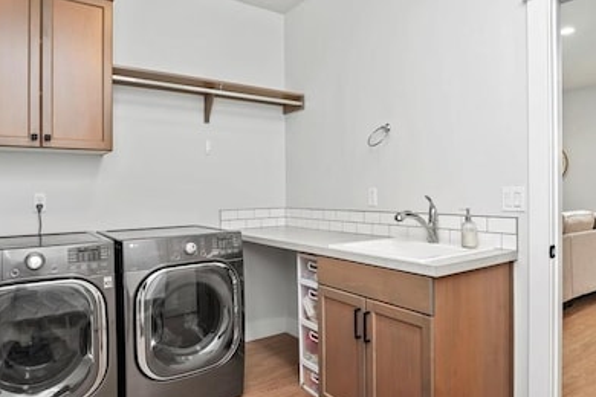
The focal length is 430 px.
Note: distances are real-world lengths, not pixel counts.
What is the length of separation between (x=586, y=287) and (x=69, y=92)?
4794 mm

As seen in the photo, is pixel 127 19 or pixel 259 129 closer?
pixel 127 19

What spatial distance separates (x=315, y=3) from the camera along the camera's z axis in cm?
338

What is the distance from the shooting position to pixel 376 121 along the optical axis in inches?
112

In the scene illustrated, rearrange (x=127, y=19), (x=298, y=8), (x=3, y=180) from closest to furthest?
(x=3, y=180), (x=127, y=19), (x=298, y=8)

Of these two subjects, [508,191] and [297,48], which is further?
[297,48]

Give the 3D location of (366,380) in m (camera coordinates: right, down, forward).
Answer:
(0.32, 0.87, 1.99)

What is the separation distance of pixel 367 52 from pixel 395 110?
1.62ft

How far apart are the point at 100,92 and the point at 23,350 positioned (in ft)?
4.70

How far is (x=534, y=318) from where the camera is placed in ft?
6.42

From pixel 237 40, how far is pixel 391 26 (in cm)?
136

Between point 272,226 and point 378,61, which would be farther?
point 272,226

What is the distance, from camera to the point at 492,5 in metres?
2.14

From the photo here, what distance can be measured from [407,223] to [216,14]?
7.21 ft

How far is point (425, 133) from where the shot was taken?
8.15ft

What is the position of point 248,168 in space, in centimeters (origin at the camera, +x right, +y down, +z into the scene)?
(-40, -24, 353)

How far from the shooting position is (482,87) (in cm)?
218

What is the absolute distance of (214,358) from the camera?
2.41 m

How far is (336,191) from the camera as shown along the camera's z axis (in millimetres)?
3198

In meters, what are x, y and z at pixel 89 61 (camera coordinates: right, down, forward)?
(-1.19, -0.77, 2.49)

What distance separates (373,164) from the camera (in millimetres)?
2872

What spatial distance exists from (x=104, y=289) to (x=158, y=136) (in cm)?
134

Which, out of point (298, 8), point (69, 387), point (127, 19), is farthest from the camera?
point (298, 8)
